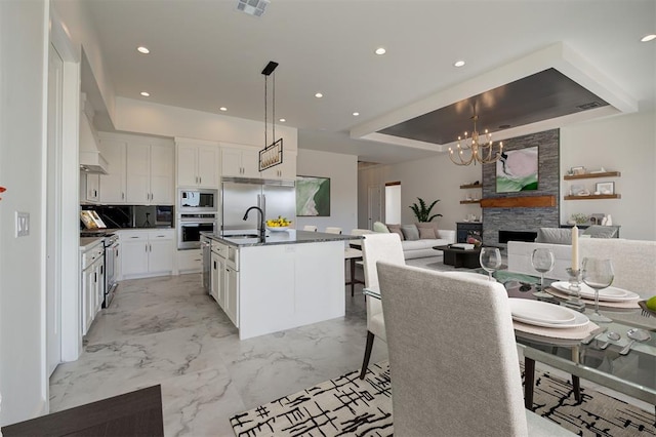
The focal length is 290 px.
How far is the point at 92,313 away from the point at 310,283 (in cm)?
203

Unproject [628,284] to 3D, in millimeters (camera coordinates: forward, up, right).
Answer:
(1592, -360, 1638)

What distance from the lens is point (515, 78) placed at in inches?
140

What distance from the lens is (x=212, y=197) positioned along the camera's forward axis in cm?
539

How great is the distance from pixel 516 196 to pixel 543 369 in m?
5.58

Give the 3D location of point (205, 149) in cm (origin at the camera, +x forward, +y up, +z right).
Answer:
(527, 125, -221)

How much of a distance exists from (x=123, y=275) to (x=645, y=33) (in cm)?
737

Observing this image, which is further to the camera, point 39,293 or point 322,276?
point 322,276

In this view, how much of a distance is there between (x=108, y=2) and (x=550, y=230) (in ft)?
18.1

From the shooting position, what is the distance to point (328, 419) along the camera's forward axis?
157cm

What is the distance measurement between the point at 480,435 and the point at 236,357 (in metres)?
1.94

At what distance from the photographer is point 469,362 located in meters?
0.72

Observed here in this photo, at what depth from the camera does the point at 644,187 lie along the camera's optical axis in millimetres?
5070

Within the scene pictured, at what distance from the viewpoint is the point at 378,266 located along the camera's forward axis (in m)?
0.94

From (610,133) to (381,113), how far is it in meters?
4.30

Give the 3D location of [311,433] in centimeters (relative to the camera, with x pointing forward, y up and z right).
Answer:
(147, -108, -8)

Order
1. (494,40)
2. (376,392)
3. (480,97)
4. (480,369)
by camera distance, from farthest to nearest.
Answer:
1. (480,97)
2. (494,40)
3. (376,392)
4. (480,369)

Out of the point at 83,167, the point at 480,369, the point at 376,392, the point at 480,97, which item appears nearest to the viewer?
the point at 480,369

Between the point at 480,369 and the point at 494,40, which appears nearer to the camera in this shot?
the point at 480,369

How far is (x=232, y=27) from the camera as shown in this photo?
2.90m

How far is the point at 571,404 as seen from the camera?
1645mm

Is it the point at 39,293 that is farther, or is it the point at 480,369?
the point at 39,293

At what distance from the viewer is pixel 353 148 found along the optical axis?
25.7ft
